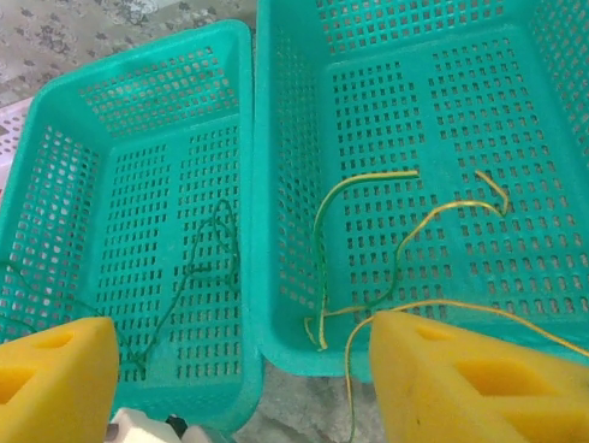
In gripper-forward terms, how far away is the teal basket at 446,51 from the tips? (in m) 0.388
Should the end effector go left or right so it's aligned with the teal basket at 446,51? right
